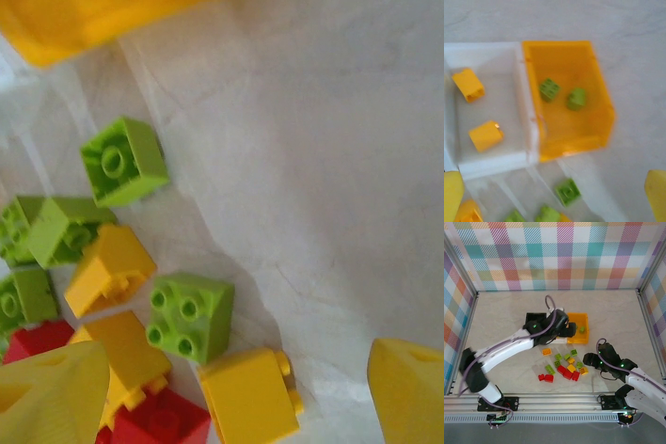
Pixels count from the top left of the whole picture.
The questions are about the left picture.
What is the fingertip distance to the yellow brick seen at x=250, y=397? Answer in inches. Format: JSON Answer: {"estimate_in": 2.2}
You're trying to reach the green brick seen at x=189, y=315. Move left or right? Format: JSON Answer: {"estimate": "left"}
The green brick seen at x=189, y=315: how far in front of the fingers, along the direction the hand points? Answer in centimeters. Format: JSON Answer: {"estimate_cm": 5.0}
